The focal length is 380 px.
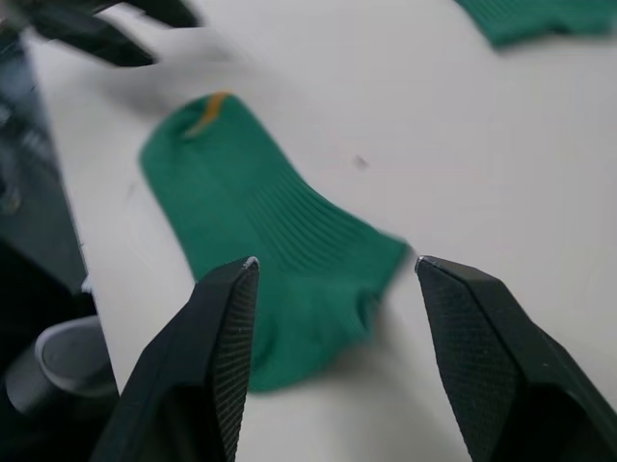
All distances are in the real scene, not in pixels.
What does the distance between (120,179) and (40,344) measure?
0.190m

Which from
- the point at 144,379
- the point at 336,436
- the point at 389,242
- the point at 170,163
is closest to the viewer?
the point at 144,379

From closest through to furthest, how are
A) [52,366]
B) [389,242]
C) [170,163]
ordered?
1. [389,242]
2. [170,163]
3. [52,366]

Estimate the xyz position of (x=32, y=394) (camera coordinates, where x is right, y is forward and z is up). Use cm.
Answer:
(-23.1, 31.2, -13.9)

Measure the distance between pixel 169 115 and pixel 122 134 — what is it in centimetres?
4.4

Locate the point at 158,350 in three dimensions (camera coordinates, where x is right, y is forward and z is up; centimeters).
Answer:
(-2.5, 6.4, -2.1)

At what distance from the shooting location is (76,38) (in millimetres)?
250

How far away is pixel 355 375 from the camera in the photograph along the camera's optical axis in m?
0.146

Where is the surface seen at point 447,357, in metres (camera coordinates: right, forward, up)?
(0.032, 0.085, -0.029)

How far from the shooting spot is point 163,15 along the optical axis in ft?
0.896

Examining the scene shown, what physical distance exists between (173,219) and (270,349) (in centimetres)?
10.1

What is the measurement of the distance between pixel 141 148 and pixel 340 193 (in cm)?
15.2

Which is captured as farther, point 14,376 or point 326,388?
point 14,376

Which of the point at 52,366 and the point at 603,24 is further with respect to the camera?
the point at 52,366

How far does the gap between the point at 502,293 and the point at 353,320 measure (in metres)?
0.085

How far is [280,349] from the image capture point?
0.155 metres

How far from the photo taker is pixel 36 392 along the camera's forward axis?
12.29 inches

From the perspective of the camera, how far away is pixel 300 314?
16.0cm

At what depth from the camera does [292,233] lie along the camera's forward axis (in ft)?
0.610

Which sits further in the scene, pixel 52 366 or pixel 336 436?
pixel 52 366

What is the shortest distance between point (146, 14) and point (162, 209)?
0.524ft

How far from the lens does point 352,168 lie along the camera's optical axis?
20.6cm

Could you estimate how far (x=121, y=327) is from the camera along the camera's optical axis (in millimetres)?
194
